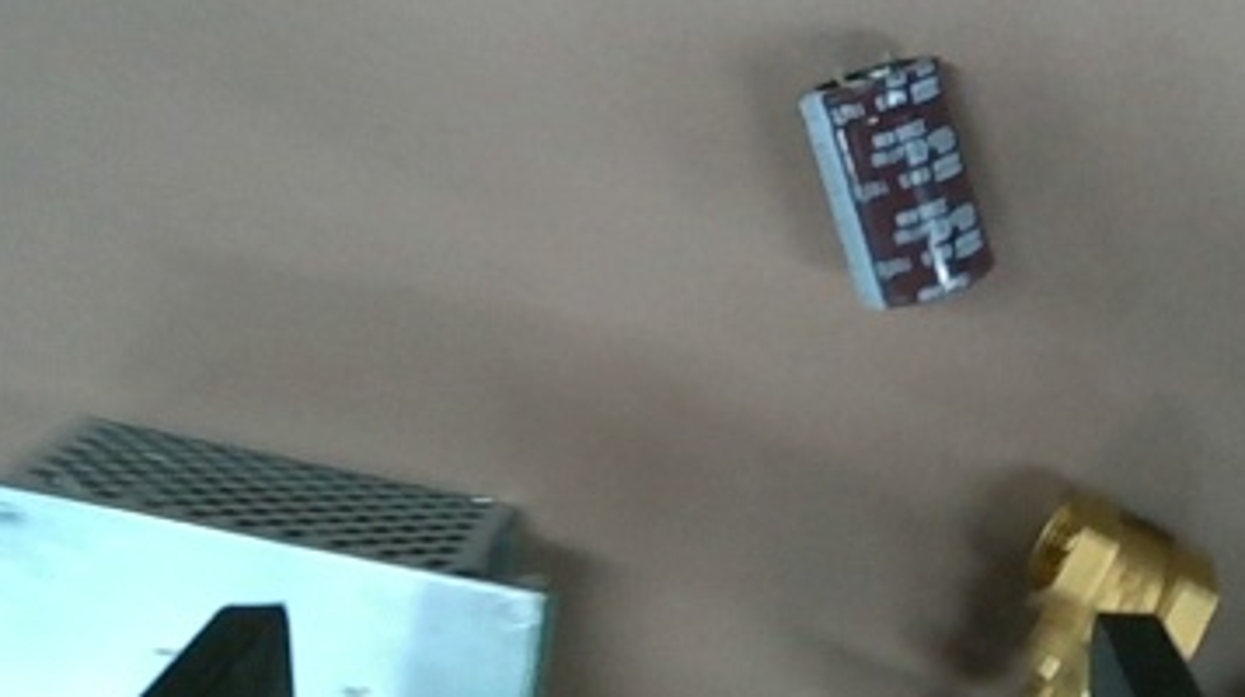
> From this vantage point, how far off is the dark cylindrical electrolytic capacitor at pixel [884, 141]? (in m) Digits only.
0.268
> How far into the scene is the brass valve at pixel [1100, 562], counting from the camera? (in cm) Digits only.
28.3
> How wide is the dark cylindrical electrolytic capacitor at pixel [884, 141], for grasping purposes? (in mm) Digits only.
28
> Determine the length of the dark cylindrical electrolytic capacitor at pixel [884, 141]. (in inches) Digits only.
1.8
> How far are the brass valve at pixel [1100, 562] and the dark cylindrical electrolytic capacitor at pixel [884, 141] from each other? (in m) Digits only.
0.101
